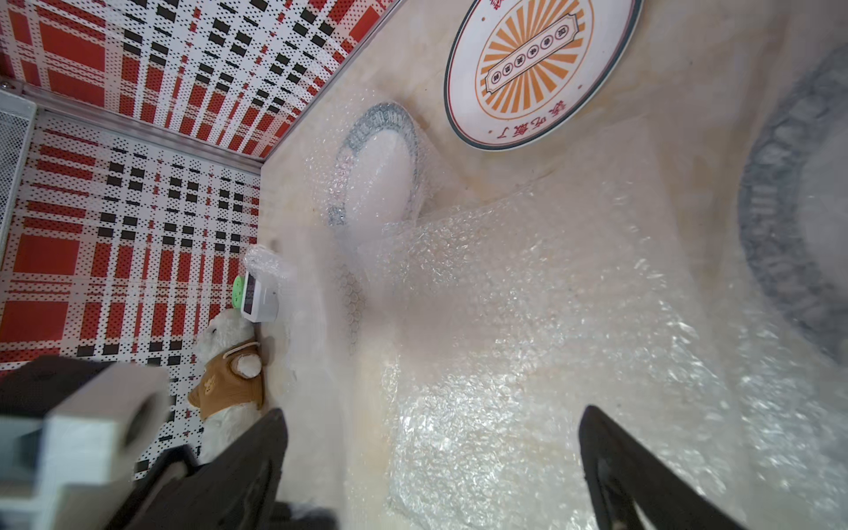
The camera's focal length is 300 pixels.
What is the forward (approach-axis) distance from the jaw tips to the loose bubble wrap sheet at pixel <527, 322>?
About 0.137 meters.
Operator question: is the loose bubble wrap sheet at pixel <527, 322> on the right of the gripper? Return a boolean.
True
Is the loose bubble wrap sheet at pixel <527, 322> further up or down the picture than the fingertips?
Up.
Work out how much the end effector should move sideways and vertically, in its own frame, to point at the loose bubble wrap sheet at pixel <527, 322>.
Right by 0.083 meters; down by 0.063 meters.
